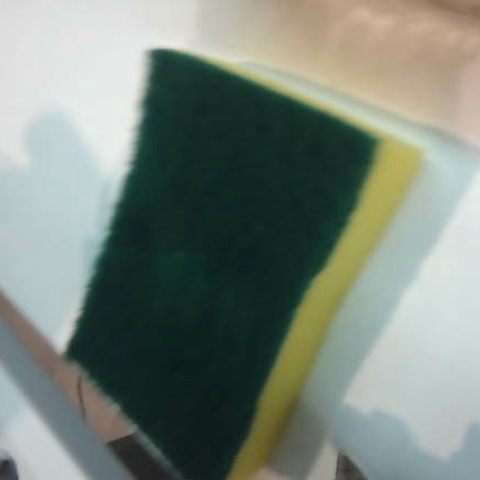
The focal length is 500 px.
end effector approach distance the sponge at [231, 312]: 3.7 cm.
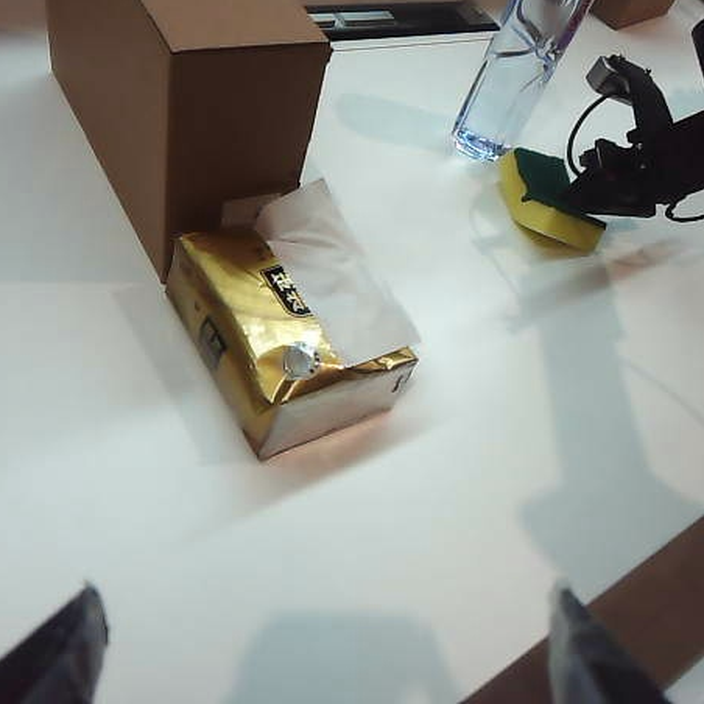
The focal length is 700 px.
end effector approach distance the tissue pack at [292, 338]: 28.0 cm.
